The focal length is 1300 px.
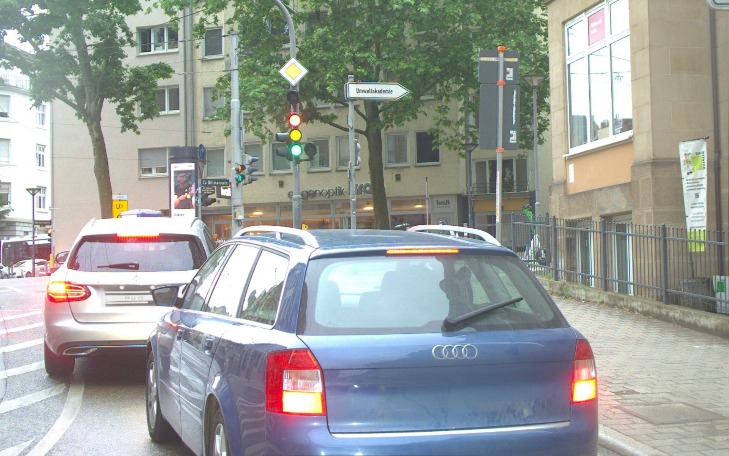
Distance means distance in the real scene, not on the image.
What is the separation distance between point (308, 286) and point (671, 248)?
12.9m

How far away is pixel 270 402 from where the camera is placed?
5.37 meters

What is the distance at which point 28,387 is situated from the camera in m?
11.5

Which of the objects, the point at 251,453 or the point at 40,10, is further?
the point at 40,10

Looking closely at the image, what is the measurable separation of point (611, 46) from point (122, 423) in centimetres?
1246

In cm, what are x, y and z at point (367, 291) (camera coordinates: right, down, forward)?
(2, 29, 557)

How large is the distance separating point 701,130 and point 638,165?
113 centimetres

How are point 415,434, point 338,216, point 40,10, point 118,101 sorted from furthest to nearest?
1. point 118,101
2. point 338,216
3. point 40,10
4. point 415,434

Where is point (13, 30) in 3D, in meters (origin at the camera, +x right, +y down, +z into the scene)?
(-14.24, -7.82, 53.16)

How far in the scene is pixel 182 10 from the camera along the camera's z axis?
56581 millimetres

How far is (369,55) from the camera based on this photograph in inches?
1982

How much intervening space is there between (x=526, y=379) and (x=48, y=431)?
482 cm

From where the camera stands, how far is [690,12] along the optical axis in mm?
18002

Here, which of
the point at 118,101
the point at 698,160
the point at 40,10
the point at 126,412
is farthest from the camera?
the point at 118,101

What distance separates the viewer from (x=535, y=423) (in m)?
5.48

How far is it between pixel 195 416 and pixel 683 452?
10.5 feet

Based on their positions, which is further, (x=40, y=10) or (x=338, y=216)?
(x=338, y=216)

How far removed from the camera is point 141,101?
5536 centimetres

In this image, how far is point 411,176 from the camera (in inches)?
2280

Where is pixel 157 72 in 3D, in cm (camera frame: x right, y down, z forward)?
(-848, -621, 5378)

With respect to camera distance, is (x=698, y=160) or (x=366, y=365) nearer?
(x=366, y=365)

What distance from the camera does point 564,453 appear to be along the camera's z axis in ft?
18.0

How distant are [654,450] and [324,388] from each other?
140 inches
